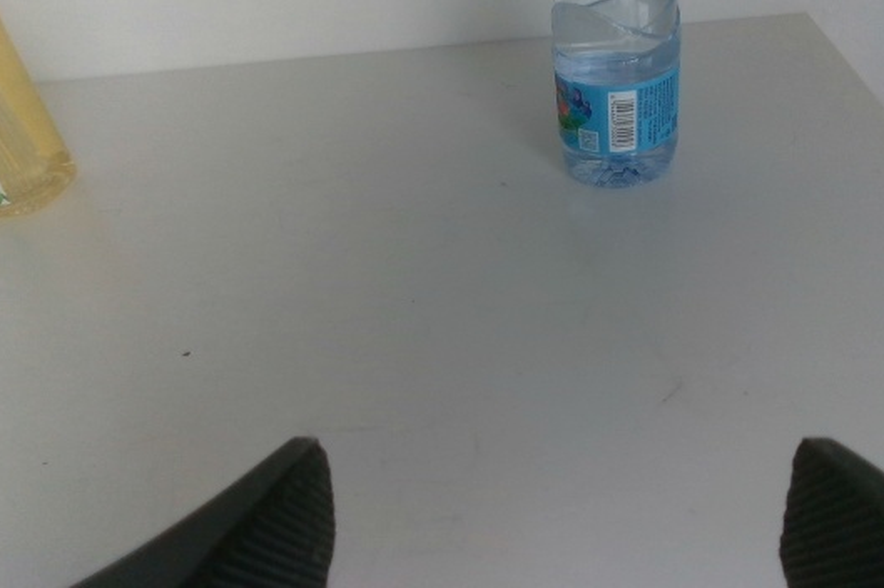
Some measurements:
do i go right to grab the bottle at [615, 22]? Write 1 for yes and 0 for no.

1

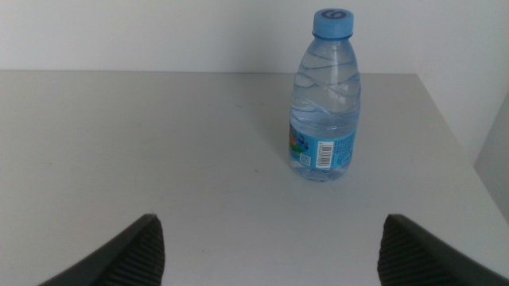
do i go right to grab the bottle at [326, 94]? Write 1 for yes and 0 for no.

1

